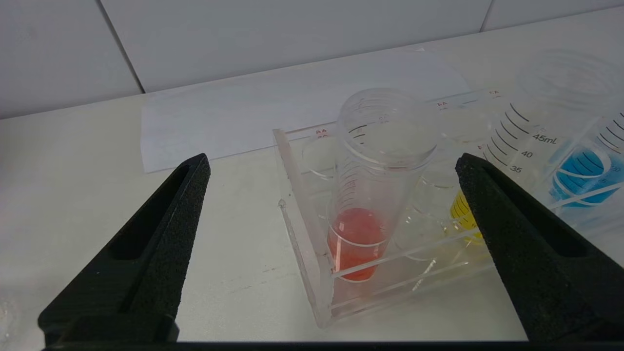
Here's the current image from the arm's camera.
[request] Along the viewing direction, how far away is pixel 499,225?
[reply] ~0.093m
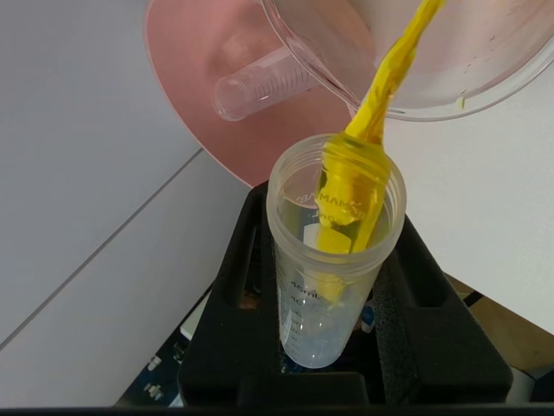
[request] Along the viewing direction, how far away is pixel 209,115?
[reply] ~0.272m
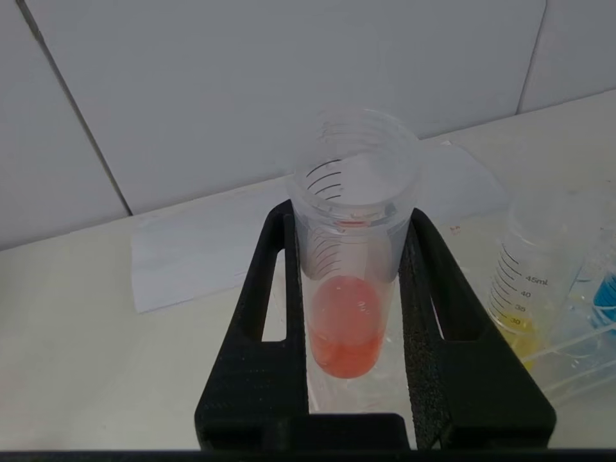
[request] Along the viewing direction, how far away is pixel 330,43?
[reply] ~0.326m
